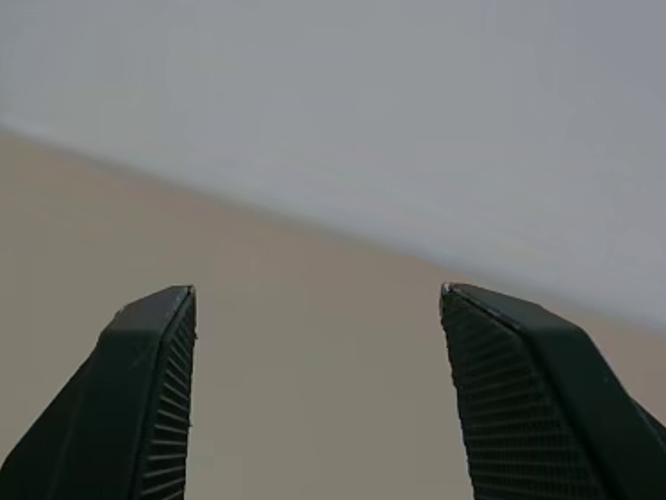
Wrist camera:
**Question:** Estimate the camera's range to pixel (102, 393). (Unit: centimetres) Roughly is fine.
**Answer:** 7 cm.

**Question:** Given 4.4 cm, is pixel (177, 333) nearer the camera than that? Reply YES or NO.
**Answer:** NO

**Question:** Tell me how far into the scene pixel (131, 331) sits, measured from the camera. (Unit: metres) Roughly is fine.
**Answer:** Estimated at 0.08 m.

